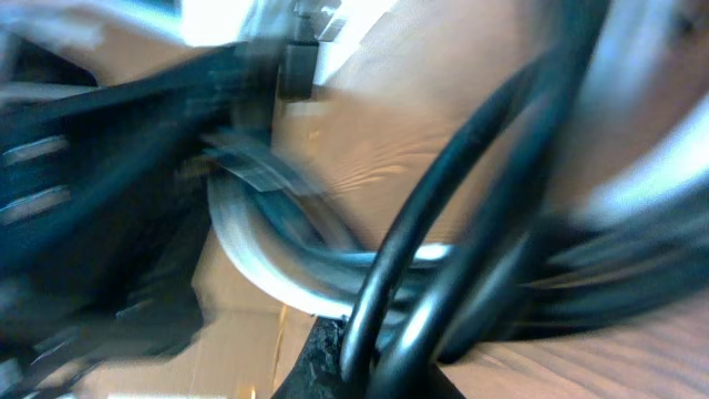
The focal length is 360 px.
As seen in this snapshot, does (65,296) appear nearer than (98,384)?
Yes

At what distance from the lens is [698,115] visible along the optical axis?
0.172 m

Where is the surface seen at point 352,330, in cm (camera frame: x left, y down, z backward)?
(0.0, 2.8, -7.5)

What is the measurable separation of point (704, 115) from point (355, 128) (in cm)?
53.2

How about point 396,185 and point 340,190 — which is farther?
point 340,190

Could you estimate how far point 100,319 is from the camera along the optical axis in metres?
0.101

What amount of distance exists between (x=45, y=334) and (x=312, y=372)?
0.082 m

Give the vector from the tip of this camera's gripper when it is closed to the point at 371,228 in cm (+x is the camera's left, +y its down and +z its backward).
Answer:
(-2.9, 0.9, -41.0)

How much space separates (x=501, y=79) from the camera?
31.1cm

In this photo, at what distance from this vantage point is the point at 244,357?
83.2 cm

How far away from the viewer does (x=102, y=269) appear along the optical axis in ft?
0.314

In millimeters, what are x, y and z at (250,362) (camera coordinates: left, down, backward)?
(234, 386, -835)

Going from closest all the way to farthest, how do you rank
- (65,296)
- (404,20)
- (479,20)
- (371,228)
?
(65,296) < (479,20) < (371,228) < (404,20)

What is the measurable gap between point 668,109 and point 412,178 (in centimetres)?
25.8

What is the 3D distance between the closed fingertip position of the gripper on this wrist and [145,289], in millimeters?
62

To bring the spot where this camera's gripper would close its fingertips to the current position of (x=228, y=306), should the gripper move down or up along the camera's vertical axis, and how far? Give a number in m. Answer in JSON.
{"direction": "down", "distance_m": 0.216}

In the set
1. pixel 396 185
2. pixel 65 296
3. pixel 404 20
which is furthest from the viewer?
pixel 404 20

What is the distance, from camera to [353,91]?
0.718m

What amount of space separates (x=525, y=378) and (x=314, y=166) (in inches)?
28.67

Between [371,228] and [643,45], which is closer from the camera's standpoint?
[643,45]

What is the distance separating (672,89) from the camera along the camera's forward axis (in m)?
0.184

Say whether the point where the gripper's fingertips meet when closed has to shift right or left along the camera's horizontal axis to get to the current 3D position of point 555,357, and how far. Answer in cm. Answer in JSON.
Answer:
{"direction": "right", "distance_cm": 12.3}

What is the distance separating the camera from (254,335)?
0.845 m

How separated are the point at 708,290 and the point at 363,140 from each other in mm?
492

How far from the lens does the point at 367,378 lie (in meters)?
0.062

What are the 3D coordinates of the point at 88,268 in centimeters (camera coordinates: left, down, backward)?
(6.9, 1.9, -9.4)

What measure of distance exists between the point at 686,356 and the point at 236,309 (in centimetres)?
81.6
